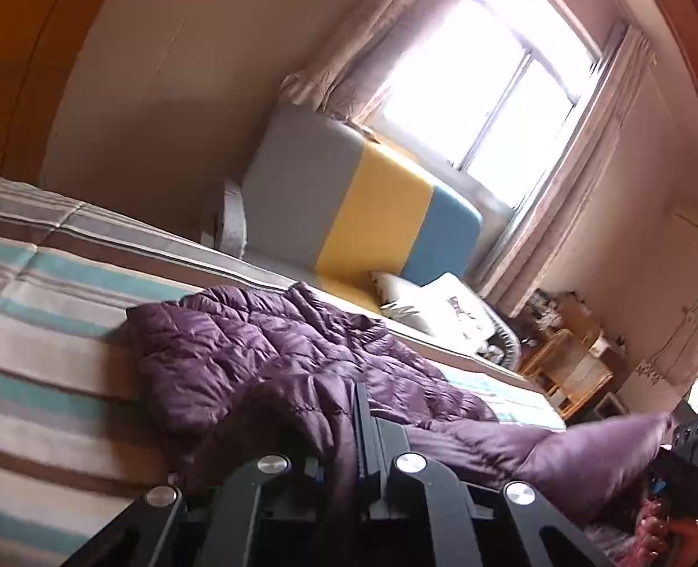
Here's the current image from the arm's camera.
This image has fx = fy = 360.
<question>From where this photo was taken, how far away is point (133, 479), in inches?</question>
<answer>roughly 7.6 in</answer>
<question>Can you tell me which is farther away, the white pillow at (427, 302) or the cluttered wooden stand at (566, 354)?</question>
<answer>the cluttered wooden stand</answer>
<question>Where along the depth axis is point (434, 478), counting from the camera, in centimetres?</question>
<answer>roughly 6.8 cm</answer>
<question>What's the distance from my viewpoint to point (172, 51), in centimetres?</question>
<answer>roughly 108.7 cm</answer>
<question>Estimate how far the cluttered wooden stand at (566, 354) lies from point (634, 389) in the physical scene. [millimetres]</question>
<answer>roughly 1365 mm</answer>
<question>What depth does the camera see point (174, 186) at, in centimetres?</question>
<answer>roughly 134.9 cm</answer>
